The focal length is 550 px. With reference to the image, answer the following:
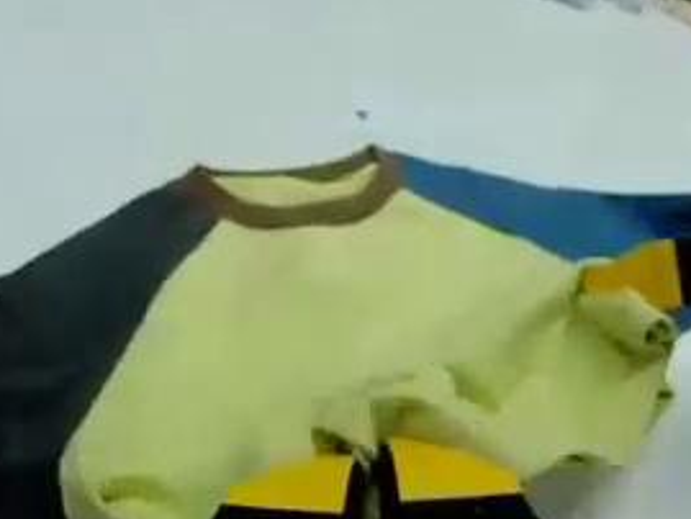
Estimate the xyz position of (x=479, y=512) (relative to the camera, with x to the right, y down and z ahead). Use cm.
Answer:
(2.1, 4.2, 8.1)

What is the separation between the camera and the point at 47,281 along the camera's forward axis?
24.7cm

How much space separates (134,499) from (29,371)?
3.17 inches

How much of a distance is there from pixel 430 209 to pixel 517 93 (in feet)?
0.80

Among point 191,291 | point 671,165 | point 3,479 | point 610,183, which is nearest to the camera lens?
point 3,479

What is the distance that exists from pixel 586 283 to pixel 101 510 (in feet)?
0.69

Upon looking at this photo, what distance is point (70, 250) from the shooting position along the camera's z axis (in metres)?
0.26

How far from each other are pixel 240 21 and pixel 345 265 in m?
0.36

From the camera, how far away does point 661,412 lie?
0.804ft

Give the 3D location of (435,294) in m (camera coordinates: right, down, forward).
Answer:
(0.047, 0.018, 0.284)

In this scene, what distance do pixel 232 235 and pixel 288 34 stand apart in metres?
0.31

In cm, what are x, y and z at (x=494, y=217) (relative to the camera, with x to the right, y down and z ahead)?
(9.7, -2.7, 34.5)

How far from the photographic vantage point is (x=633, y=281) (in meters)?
0.20

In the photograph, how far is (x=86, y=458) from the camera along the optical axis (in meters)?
0.17

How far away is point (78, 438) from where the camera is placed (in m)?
0.18

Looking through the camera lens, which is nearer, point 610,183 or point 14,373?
point 14,373

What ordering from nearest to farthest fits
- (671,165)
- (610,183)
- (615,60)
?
(610,183)
(671,165)
(615,60)

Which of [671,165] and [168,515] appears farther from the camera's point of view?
[671,165]

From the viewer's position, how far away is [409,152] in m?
0.39

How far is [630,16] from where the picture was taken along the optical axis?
35.89 inches

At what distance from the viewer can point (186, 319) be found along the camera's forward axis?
0.804 feet

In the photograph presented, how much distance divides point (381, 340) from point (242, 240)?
0.09 meters
